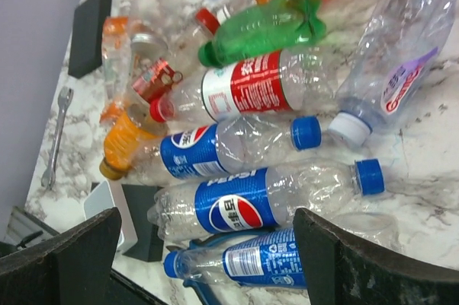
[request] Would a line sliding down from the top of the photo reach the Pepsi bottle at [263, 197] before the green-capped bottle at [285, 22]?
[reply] No
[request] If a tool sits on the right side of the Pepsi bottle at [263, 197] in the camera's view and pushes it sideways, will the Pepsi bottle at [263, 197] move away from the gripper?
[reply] No
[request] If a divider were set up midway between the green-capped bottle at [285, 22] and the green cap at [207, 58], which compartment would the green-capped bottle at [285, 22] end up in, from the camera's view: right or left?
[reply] Right
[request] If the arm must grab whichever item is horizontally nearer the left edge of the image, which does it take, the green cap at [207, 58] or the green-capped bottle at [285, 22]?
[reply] The green cap
